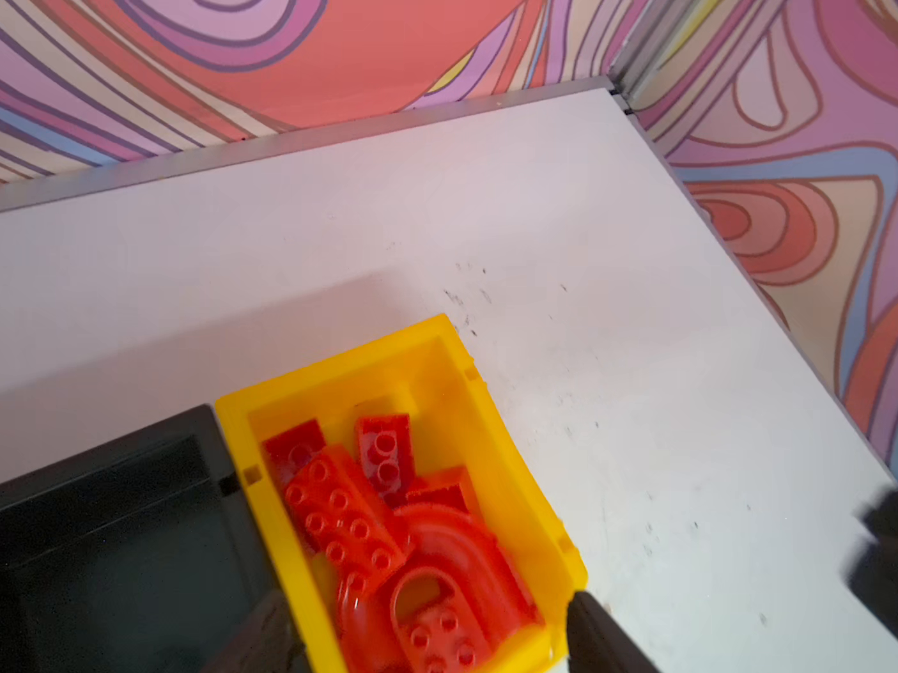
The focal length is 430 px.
Operator: Is the yellow container at (324,390) on the left or right of the gripper as seen in the photo?
Robot: left
Operator: Please estimate how far the yellow container at (324,390) lies ahead of the gripper tips along its pointing axis. Use millimeters. No need to be exact.
Robot: about 125mm
